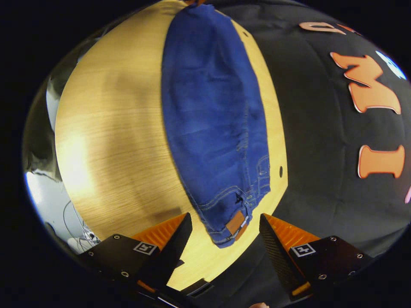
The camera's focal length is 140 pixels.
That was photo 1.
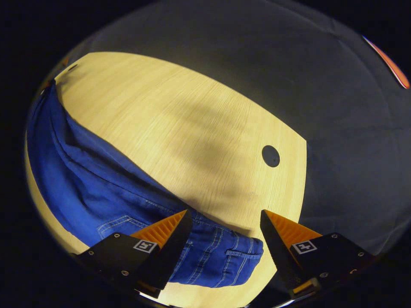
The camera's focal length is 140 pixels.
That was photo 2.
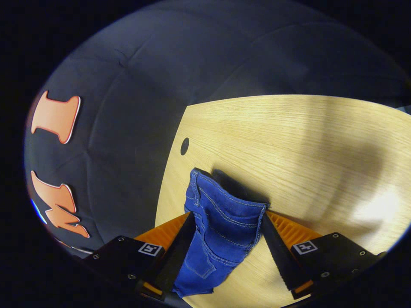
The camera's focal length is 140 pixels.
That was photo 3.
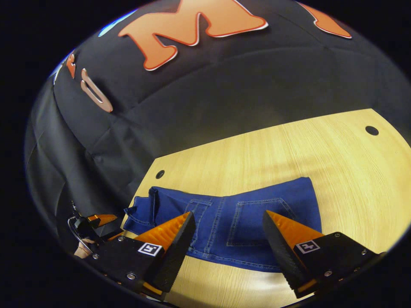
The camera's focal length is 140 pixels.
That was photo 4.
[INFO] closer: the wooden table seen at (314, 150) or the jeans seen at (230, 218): the jeans
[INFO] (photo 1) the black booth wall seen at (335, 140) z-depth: 0.399 meters
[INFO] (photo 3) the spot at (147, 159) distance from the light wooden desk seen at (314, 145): 0.485 meters
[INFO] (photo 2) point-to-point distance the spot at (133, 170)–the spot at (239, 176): 0.185 meters
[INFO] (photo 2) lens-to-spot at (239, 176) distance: 0.244 meters
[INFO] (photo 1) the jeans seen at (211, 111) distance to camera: 0.190 meters
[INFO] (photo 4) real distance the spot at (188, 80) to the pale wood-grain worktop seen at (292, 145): 0.366 meters
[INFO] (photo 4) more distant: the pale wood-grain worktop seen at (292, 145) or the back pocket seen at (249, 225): the pale wood-grain worktop
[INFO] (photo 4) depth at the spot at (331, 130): 0.282 meters
